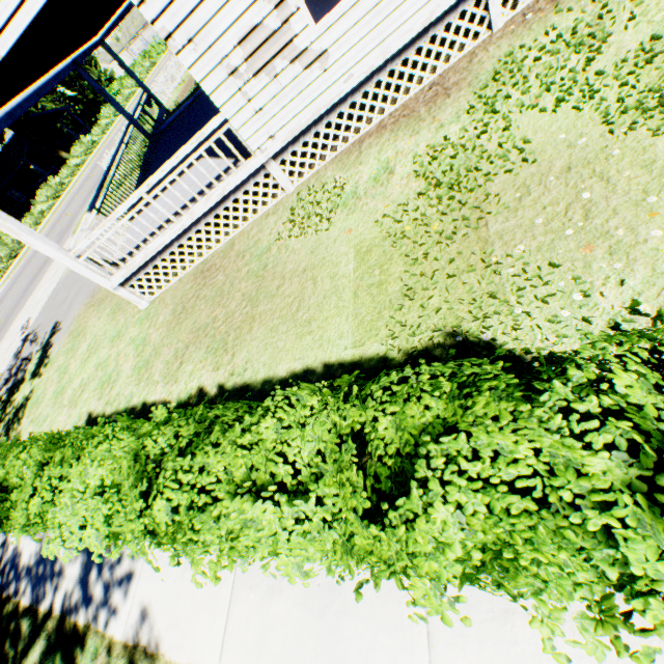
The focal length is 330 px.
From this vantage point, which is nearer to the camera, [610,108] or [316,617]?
[316,617]

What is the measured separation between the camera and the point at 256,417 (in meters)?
2.47

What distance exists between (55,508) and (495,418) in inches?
154

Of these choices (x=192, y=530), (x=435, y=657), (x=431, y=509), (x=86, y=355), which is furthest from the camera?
(x=86, y=355)

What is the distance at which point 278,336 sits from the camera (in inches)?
218

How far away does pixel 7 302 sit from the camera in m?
20.6

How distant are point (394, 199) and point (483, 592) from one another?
17.1 ft

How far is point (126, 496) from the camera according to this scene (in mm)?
2889

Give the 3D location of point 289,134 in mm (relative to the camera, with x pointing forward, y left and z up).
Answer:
(6695, 847, 3986)

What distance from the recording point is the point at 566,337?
323cm

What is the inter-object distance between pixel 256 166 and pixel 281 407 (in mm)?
6048

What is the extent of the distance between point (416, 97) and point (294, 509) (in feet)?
25.6

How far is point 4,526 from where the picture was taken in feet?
13.3

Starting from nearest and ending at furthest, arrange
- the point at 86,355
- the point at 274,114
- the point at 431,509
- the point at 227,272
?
the point at 431,509, the point at 274,114, the point at 227,272, the point at 86,355

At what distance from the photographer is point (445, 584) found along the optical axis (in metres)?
1.44

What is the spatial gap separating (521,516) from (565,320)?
261cm

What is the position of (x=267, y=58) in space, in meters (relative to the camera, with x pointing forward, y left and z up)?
(5.83, 1.14, 4.80)

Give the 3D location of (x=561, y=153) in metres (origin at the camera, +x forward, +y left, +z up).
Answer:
(4.28, -2.96, 2.31)

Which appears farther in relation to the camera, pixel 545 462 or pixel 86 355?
pixel 86 355

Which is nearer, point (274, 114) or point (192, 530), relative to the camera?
point (192, 530)

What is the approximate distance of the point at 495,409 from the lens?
163 centimetres

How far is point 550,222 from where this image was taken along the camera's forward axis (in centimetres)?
391

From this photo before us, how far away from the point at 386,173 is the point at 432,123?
4.00 feet
